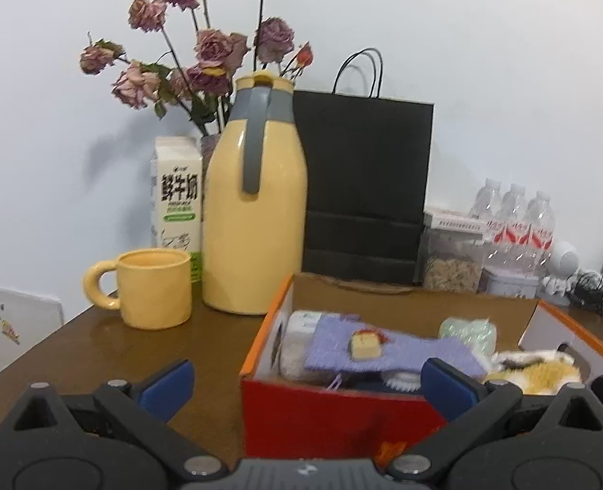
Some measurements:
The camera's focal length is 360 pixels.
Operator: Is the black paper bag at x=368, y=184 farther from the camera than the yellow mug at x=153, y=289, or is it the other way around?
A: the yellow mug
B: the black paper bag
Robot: B
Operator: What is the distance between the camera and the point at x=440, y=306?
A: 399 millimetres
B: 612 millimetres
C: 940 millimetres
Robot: A
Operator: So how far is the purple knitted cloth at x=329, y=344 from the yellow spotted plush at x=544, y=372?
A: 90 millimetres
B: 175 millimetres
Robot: B
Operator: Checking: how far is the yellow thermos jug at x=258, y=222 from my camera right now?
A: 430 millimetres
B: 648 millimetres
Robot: A
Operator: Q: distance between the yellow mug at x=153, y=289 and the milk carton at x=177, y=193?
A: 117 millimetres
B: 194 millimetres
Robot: B
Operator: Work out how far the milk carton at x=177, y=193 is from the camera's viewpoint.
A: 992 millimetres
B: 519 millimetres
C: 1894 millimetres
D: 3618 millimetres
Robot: B
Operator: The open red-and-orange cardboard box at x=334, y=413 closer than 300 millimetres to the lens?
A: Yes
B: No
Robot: A
